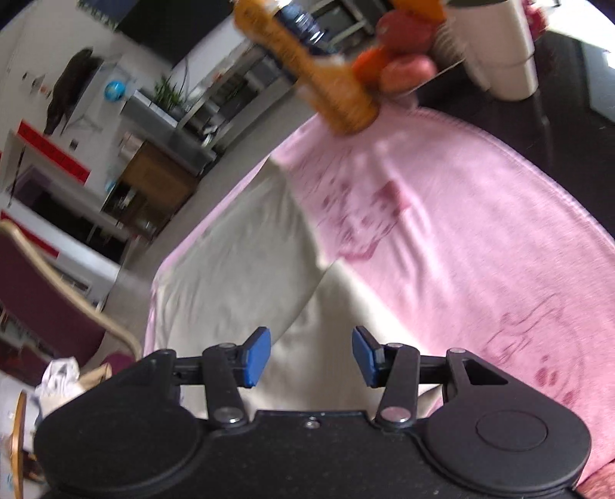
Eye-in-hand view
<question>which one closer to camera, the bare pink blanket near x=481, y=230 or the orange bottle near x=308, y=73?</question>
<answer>the bare pink blanket</answer>
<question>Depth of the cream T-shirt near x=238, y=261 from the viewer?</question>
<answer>approximately 16.5 inches</answer>
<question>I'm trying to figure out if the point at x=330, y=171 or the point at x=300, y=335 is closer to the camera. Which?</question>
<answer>the point at x=300, y=335</answer>
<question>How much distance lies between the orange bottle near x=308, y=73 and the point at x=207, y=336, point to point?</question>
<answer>approximately 15.3 inches</answer>
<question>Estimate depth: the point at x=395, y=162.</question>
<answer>approximately 11.8 inches</answer>
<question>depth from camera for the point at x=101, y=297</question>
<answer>approximately 125.0 inches</answer>
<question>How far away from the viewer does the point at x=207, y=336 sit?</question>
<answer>approximately 15.3 inches</answer>
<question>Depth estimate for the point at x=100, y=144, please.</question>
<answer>approximately 74.3 inches</answer>
